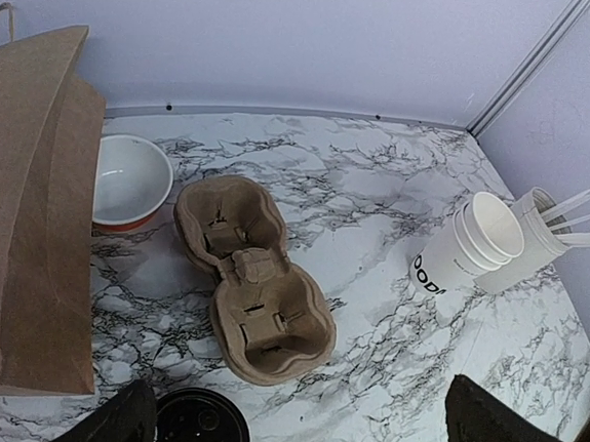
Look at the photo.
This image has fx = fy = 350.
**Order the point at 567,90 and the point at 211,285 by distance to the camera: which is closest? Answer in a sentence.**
Between the point at 567,90 and the point at 211,285, the one closer to the camera is the point at 211,285.

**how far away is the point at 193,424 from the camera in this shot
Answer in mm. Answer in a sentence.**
The point at 193,424 lies at roughly 252 mm from the camera.

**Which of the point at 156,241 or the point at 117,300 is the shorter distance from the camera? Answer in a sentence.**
Comparing how far the point at 156,241 and the point at 117,300 are from the camera, the nearer is the point at 117,300.

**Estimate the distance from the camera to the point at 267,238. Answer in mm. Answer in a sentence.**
The depth of the point at 267,238 is 356 mm.

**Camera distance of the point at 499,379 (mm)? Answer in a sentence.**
Measured from the camera, the point at 499,379 is 403 mm away.

